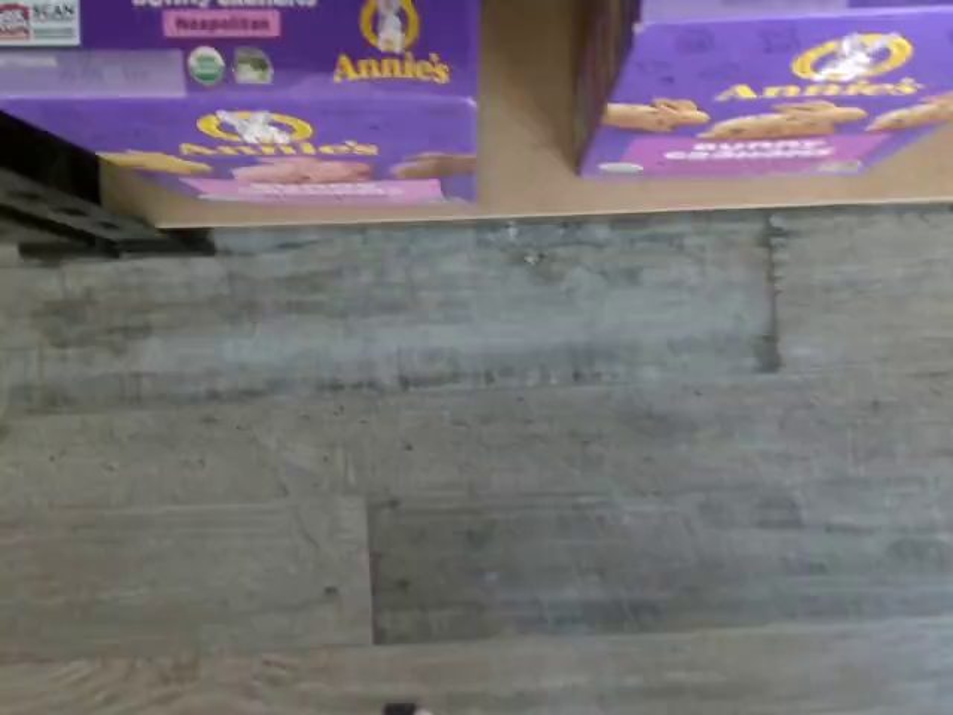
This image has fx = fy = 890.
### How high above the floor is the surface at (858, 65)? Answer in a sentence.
Its height is 23.4 centimeters.

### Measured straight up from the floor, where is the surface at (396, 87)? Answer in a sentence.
Its height is 27.2 centimeters.

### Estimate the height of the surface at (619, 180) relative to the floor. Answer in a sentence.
It's 7.4 centimeters up.

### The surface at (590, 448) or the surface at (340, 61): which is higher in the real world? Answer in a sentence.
It's the surface at (340, 61).

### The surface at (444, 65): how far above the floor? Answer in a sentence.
It's 27.3 centimeters up.

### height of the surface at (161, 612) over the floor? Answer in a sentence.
Its height is 0.0 centimeters.

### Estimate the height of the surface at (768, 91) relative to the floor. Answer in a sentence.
Its height is 21.2 centimeters.

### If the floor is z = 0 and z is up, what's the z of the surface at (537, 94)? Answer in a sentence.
Its height is 7.2 centimeters.

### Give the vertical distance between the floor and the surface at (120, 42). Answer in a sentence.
Its height is 27.6 centimeters.

